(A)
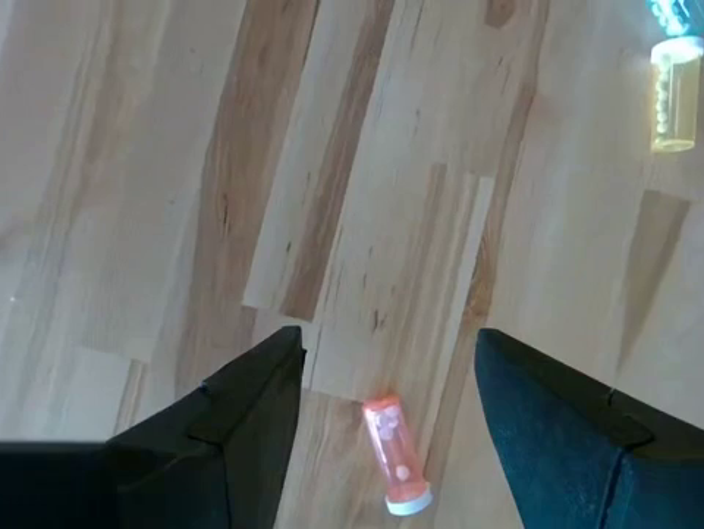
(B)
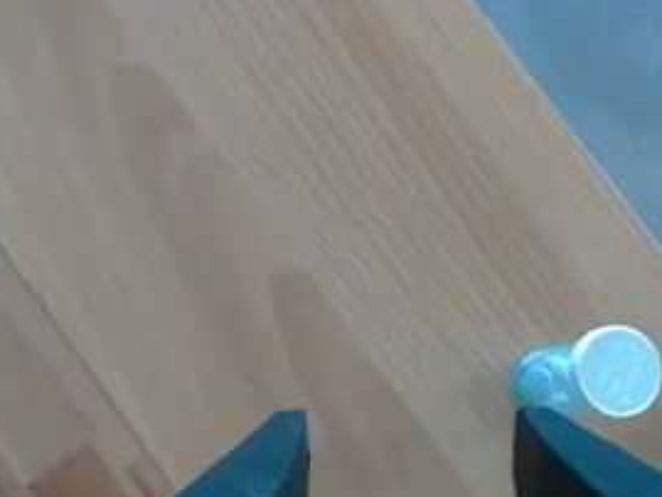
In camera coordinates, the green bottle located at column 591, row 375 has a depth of 22cm.
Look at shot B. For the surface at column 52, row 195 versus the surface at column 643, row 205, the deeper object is the surface at column 643, row 205.
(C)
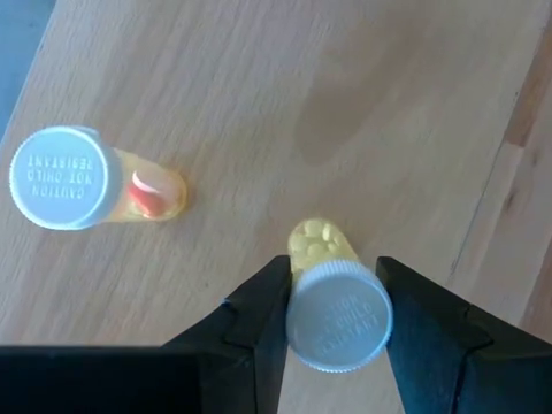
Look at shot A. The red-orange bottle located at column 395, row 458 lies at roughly 29cm from the camera.
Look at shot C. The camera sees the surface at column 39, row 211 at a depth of 10cm.
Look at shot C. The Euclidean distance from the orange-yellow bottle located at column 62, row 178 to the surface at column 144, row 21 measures 9cm.
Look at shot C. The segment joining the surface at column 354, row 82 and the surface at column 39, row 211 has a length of 11cm.
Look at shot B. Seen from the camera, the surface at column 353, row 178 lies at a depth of 29cm.
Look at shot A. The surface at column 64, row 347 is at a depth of 28cm.
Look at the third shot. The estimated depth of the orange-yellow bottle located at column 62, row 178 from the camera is 10cm.
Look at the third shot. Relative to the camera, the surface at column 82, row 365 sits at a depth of 4cm.
